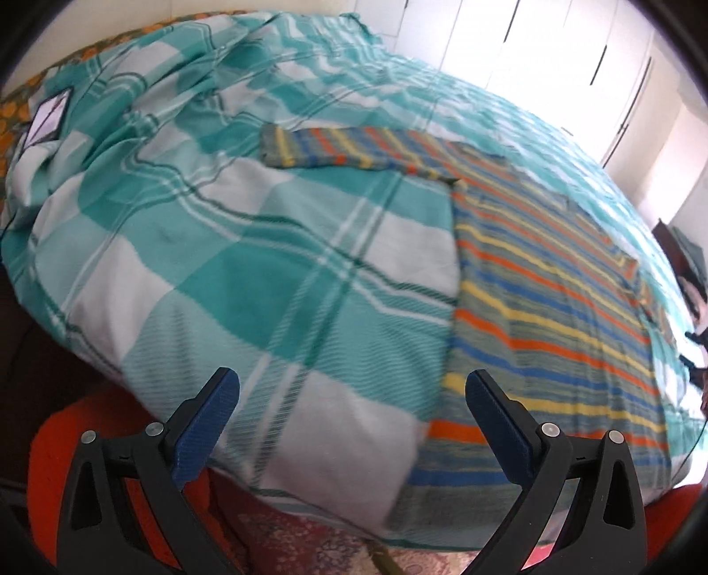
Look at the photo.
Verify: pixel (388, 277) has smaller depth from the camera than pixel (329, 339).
nope
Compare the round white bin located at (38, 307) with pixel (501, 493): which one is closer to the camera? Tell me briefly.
There isn't a round white bin in this view.
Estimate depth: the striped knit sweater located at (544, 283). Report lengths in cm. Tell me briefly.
Roughly 23.3 centimetres.
